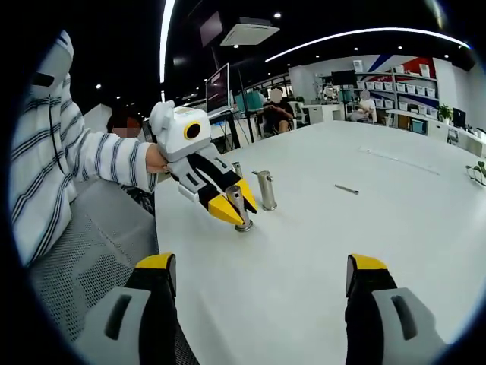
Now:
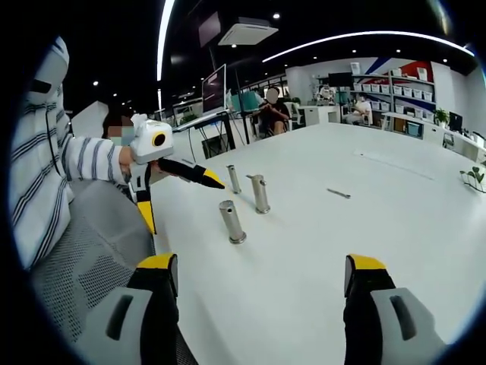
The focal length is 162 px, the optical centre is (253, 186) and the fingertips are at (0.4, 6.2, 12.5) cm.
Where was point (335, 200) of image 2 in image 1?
[341, 196]
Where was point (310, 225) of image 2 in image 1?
[318, 221]
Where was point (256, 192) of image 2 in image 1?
[262, 188]
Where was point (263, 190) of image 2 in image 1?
[270, 186]
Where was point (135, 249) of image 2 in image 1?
[139, 247]
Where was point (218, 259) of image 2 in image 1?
[222, 255]
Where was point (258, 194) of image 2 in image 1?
[265, 190]
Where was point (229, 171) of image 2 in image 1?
[235, 168]
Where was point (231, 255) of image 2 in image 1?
[235, 251]
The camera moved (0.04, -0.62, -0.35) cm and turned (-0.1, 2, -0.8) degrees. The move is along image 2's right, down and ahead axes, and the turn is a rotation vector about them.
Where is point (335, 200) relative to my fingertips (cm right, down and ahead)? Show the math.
Match in image 1: (341, 196)
Lens distortion: too large to triangulate
Depth ~ 26.5 cm
Right of the camera ~ 14.8 cm
Down from the camera ~ 2.5 cm
Offset = (right, down, depth) - fingertips = (14.8, 2.5, 26.5) - (0.4, 6.2, 12.5) = (14.4, -3.7, 14.0) cm
Is that point where the fingertips would close? no
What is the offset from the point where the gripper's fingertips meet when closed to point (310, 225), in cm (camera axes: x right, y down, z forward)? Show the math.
Match in image 1: (318, 221)
Lens distortion: small
With the camera's turn undone = (318, 221) rotated by (0.1, -2, 0.8) degrees = (311, 221)
Shift in y = 221 - 225 = -4 px, too small to triangulate
Depth ~ 22.7 cm
Right of the camera ~ 8.6 cm
Down from the camera ~ 5.8 cm
Offset = (right, down, depth) - fingertips = (8.6, 5.8, 22.7) - (0.4, 6.2, 12.5) = (8.2, -0.4, 10.2) cm
Is that point where the fingertips would close? no
